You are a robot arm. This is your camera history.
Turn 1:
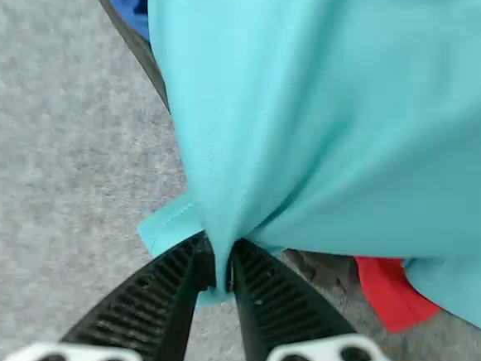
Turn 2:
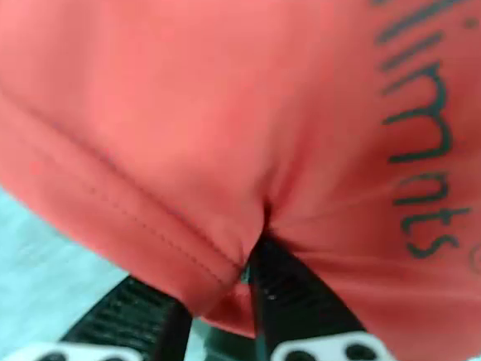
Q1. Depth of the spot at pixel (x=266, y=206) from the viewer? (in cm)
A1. 11.5 cm

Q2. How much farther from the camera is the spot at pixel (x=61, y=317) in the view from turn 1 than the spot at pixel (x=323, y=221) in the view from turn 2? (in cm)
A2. 10.8 cm

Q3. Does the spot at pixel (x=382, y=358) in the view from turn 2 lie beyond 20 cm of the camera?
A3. no

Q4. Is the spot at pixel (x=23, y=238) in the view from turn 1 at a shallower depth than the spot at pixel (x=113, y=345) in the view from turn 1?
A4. no

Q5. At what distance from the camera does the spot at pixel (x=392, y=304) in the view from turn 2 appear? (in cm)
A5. 12.8 cm

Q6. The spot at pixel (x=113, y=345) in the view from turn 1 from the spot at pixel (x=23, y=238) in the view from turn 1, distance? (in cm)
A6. 17.0 cm

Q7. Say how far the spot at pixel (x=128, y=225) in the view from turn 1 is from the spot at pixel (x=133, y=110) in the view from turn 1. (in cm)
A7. 6.7 cm

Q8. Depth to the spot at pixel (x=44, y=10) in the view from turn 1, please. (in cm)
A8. 19.8 cm

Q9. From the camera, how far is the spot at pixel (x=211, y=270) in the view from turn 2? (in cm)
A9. 10.9 cm

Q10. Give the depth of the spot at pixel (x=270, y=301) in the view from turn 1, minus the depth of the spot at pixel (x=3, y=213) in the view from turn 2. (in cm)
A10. -2.4 cm

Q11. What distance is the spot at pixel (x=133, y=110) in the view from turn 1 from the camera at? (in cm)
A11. 20.8 cm

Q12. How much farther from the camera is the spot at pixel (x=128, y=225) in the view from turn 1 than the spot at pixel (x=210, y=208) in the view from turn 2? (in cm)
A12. 10.9 cm

